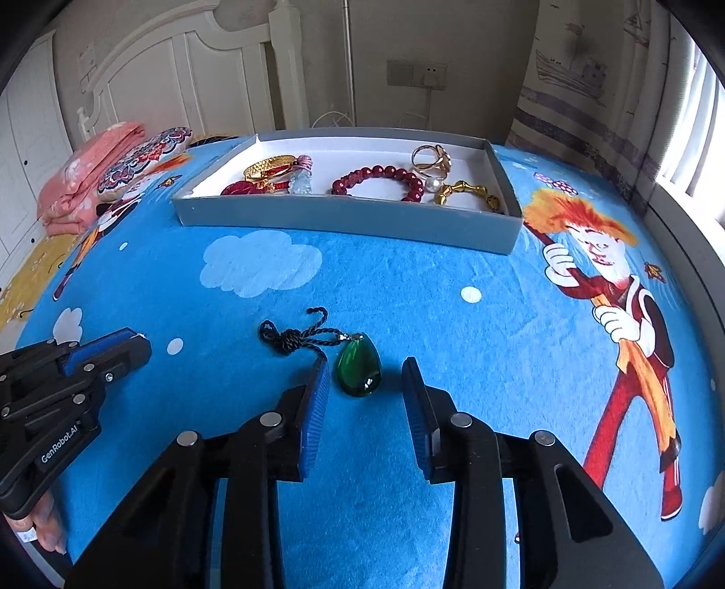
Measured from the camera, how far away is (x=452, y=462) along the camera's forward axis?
2.41 inches

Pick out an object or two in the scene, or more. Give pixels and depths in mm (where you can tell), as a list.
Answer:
- knotted black cord [296, 338]
- grey jewelry box [343, 222]: 190 mm
- green teardrop pendant [357, 369]: 128 mm
- gold bangle [269, 165]
- red bead bracelet [381, 174]
- ring [431, 157]

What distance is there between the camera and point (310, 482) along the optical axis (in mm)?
99

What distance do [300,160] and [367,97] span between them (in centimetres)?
68.8

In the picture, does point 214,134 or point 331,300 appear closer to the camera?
point 331,300

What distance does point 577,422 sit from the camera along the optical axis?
10.3 centimetres

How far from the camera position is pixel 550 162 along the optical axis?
312 mm

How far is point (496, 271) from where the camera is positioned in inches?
6.72

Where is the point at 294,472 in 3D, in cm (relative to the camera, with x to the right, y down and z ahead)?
(-1.8, 4.5, 6.1)

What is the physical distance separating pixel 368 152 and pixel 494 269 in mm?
214

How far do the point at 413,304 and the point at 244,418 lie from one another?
109 mm

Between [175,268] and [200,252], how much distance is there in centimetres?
2.6

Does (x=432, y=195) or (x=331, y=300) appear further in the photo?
(x=432, y=195)

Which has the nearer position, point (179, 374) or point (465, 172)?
point (179, 374)

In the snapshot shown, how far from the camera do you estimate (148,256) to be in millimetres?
203

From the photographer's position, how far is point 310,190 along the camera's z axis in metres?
0.229

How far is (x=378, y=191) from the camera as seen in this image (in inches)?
9.16

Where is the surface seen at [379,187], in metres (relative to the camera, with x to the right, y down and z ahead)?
(0.014, -0.100, 0.238)
